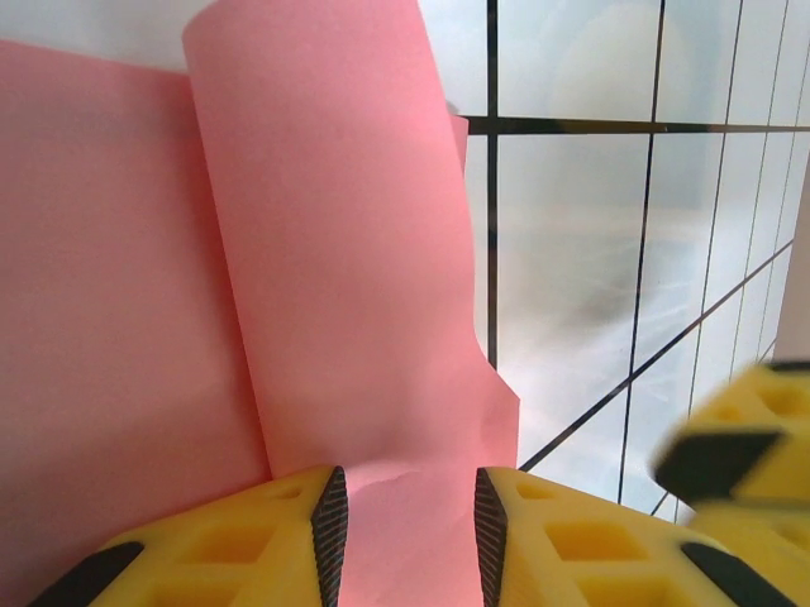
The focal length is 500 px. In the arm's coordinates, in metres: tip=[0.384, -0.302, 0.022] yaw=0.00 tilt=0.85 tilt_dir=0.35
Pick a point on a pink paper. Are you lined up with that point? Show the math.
Pink paper: pixel (330, 148)
Going straight down, the gripper lands at: (370, 467)
Offset right in the picture: about -0.009 m
Offset up in the picture: about 0.061 m
Picture right, in the arm's axes = (cos(yaw), sin(yaw)) = (cos(0.00), sin(0.00)) = (1.000, 0.000)
Picture up, in the arm's axes = (-sin(yaw), cos(yaw)) = (0.000, 1.000)
Move = offset right * picture right + offset up * picture up = -0.009 * (1.000, 0.000) + 0.061 * (0.000, 1.000) = (-0.009, 0.061) m
Goal = tip + move = (0.384, -0.302) + (-0.009, 0.061) = (0.375, -0.241) m
Length of the move = sqrt((-0.009)^2 + 0.061^2) = 0.062 m
Lined up (within 0.02 m)? 0.062 >= 0.02, so no
